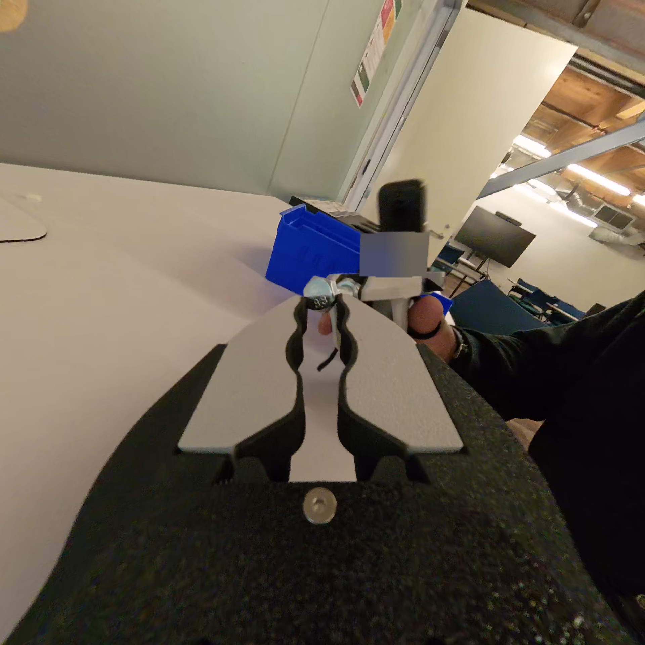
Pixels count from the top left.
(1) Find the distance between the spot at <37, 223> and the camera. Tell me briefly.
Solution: Depth: 278mm.
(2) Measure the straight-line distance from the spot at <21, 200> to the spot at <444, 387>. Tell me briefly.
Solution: Roughly 465mm in a straight line.
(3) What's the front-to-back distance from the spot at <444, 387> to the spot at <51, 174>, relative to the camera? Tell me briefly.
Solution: The gap is 310mm.
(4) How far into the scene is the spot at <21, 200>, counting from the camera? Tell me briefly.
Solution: 305mm or so.
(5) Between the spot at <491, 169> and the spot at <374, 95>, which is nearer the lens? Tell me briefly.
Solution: The nearer one is the spot at <374, 95>.
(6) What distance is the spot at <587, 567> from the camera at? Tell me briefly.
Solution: Close to 220mm.
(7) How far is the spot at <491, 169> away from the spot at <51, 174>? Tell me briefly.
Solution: 2983mm or so.
